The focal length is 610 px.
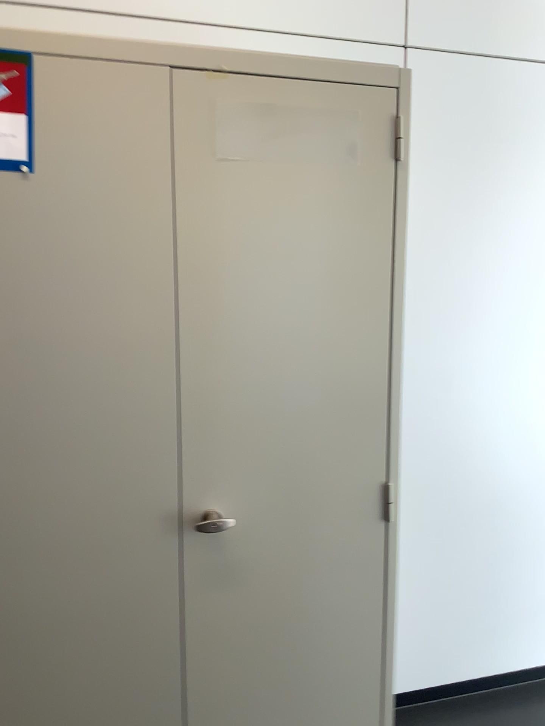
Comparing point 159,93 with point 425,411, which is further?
point 425,411

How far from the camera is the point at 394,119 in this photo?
127cm

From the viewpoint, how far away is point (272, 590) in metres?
1.34

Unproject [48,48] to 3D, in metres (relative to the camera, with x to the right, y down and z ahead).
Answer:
(-0.41, -0.57, 1.09)

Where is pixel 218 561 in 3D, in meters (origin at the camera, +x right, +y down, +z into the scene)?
(-0.12, 0.43, 1.30)

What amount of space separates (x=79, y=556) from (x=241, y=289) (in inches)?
24.7

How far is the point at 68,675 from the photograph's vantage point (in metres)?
1.24

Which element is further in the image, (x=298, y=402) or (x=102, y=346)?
(x=298, y=402)

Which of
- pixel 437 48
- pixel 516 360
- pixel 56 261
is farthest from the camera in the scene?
pixel 516 360

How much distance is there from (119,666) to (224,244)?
35.6 inches

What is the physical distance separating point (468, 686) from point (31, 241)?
6.76ft

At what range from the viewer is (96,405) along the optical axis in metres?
1.19

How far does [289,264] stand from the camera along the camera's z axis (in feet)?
4.12

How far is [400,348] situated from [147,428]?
1.94 ft

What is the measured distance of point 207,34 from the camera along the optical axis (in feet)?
5.34

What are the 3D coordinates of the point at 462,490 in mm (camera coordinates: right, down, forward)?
(635, 437, 2035)

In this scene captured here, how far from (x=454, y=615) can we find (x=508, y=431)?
67cm

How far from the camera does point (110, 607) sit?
1247 mm

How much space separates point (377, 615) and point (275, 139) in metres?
1.09

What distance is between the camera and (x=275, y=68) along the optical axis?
1.20 metres

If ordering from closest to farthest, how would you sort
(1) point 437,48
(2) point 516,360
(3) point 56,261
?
1. (3) point 56,261
2. (1) point 437,48
3. (2) point 516,360

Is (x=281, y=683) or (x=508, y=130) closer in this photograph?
(x=281, y=683)

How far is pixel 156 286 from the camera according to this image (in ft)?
3.90
